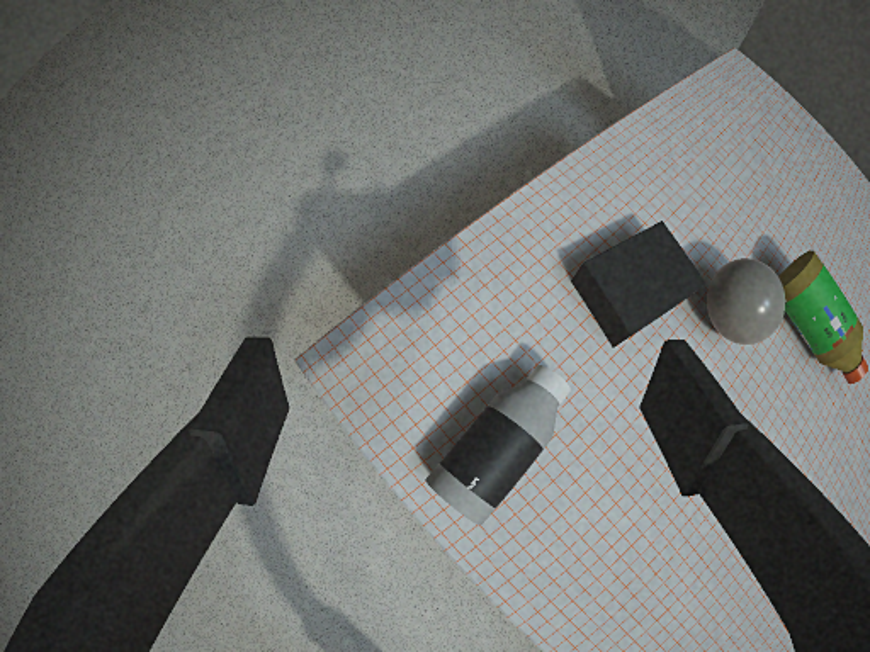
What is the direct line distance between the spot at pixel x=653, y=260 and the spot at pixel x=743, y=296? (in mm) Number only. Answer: 79
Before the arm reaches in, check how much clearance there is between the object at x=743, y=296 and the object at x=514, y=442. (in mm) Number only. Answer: 143
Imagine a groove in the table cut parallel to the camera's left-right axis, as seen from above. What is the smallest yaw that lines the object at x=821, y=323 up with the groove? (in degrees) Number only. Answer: 53
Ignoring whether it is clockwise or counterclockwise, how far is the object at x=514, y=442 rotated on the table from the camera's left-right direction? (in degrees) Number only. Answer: 50
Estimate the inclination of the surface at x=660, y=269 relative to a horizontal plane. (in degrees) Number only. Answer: 0
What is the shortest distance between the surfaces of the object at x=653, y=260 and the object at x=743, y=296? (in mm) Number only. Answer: 7
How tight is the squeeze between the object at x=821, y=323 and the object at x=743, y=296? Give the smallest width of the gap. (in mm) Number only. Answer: 25
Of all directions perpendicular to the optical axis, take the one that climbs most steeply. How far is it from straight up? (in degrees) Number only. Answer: 73
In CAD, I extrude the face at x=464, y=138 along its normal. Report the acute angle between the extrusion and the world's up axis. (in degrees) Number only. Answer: 0
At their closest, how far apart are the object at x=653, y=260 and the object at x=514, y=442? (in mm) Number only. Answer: 59
